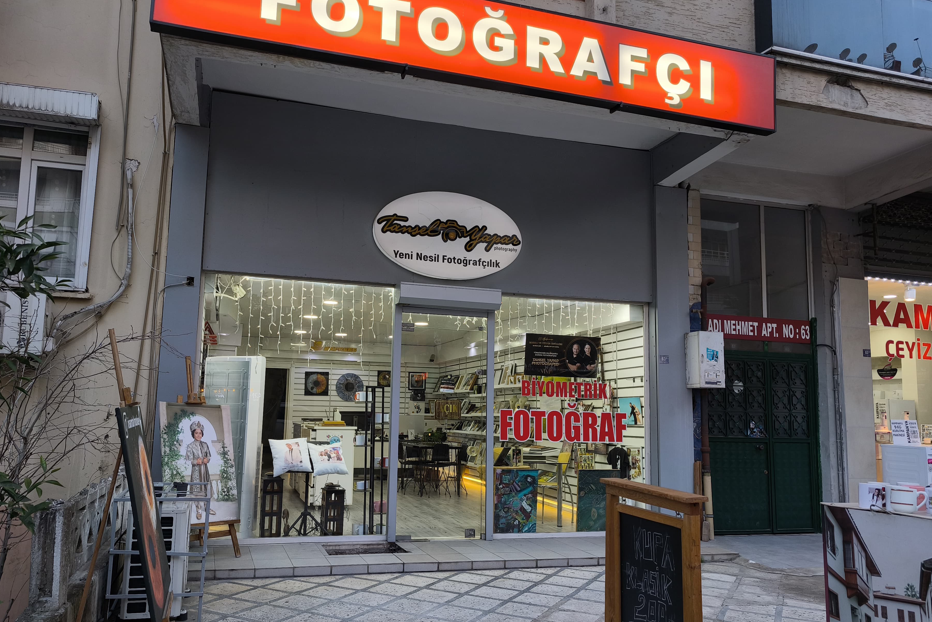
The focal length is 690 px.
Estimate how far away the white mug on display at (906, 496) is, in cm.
300.4
